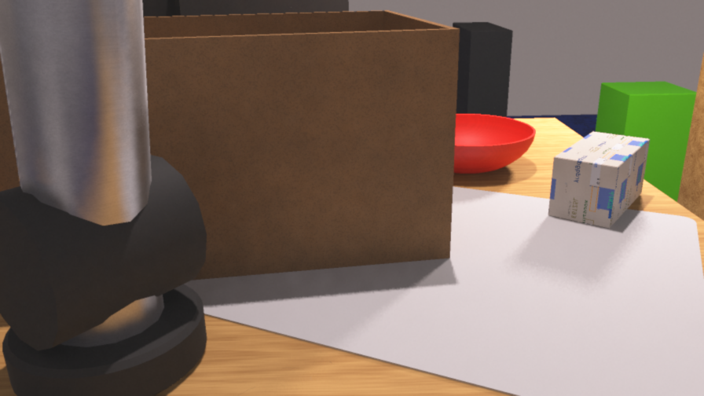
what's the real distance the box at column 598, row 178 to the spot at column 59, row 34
That's roughly 540 millimeters.

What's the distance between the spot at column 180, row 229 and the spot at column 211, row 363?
Straight line: 105 millimeters.

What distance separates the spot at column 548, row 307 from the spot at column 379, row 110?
223 millimeters

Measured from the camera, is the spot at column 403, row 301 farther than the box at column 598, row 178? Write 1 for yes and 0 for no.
0

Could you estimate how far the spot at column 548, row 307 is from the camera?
Depth: 515 millimeters.

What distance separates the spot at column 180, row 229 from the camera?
426 millimeters from the camera.

